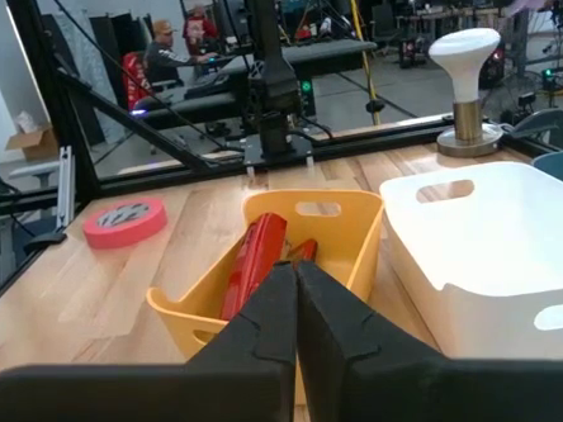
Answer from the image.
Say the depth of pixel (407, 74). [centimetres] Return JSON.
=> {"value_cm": 461.8}
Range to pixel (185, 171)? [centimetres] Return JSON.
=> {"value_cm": 73.7}
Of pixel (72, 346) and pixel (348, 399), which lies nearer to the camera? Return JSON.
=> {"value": "pixel (348, 399)"}
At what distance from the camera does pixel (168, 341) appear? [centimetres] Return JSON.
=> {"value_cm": 35.3}
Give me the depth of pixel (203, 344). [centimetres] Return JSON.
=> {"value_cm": 26.0}
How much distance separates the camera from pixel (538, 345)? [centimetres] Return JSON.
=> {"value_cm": 24.5}
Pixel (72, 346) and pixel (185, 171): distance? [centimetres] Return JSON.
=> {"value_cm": 42.2}
